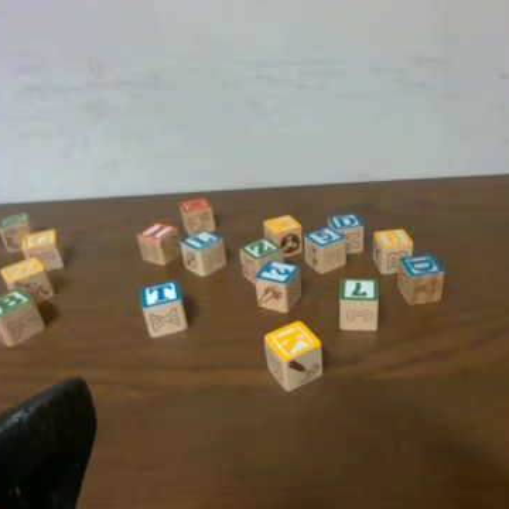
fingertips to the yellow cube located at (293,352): 212 mm.
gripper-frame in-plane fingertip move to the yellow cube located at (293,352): Left: 19 mm / down: 115 mm.
